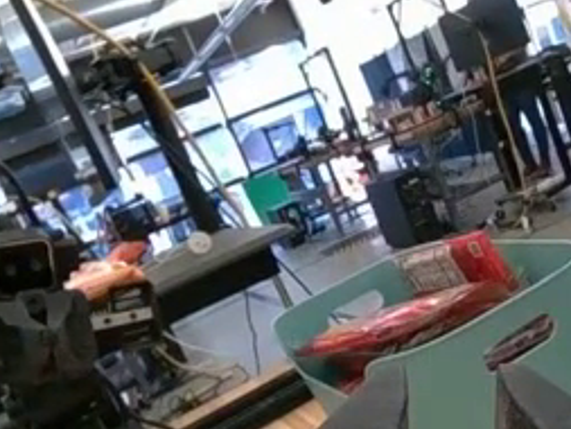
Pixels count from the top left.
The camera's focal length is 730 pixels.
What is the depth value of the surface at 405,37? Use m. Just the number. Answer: 5.39
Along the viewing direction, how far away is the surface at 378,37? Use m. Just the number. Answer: 5.74
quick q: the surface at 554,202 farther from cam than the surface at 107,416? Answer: yes
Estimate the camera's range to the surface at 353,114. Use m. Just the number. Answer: 5.63
